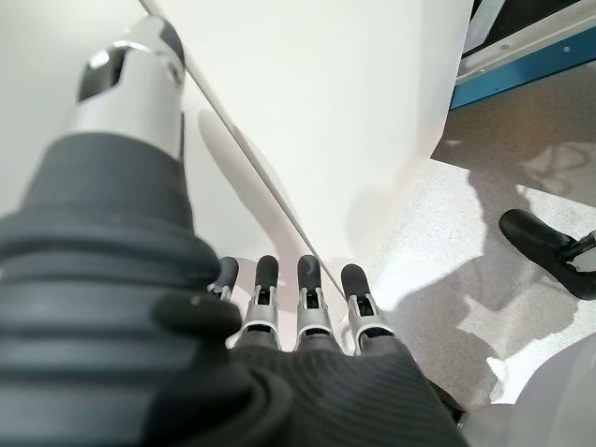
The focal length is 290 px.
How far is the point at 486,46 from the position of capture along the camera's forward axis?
1.547ft

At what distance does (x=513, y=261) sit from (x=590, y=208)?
0.605 ft

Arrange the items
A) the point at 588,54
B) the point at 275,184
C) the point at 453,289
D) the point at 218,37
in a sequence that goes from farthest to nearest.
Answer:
the point at 453,289
the point at 588,54
the point at 275,184
the point at 218,37

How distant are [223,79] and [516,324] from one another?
0.619m

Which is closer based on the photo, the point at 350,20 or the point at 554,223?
the point at 350,20

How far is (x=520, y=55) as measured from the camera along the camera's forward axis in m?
0.443

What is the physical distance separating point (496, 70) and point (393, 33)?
0.356 metres

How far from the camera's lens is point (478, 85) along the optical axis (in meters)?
0.504

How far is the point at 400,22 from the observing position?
0.759 ft

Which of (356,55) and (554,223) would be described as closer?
(356,55)

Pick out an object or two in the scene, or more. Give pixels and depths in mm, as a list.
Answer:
- dark shoe (546, 246): 549 mm

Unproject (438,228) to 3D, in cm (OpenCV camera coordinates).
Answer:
(27.8, 0.7, 61.0)

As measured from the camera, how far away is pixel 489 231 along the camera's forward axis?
0.593m

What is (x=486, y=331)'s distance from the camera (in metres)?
0.537

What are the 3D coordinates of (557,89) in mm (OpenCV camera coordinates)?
(578, -303, 688)

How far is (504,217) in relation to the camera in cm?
59.3

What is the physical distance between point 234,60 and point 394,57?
0.596 ft

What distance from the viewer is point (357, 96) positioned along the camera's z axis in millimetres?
218
